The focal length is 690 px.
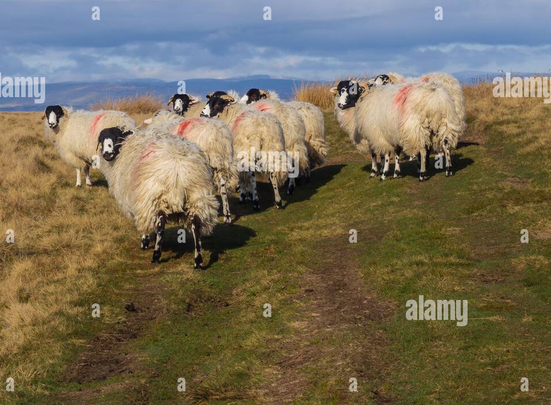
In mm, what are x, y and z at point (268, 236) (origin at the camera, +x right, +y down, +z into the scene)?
(-145, 752, 15236)

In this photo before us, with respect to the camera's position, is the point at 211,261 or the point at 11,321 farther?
the point at 211,261

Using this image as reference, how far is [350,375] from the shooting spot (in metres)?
7.98

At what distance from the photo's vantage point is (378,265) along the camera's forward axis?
12.0m

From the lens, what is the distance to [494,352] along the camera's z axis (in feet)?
27.3

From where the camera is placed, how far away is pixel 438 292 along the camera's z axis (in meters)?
10.4

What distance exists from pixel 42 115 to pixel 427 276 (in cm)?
3501

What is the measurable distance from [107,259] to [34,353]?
14.6ft

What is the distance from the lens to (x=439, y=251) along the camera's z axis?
12301mm

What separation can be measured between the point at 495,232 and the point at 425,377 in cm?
614

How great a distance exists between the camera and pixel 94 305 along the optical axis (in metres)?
11.2

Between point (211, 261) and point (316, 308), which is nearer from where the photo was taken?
point (316, 308)

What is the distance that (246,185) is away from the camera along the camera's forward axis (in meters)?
19.0

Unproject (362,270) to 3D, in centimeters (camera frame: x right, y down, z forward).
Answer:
(150, 117, 1200)

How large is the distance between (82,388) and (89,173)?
47.5 feet

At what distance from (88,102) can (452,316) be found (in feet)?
124

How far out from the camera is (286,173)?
18.2 meters

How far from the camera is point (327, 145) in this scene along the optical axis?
876 inches

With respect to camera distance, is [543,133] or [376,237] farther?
[543,133]

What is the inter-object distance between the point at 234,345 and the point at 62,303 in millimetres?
3366

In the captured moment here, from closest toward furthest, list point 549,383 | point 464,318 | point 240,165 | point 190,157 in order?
point 549,383 → point 464,318 → point 190,157 → point 240,165

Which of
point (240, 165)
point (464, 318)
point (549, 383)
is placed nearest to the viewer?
point (549, 383)

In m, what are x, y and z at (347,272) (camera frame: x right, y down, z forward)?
(1.25, 1.21, 12.13)
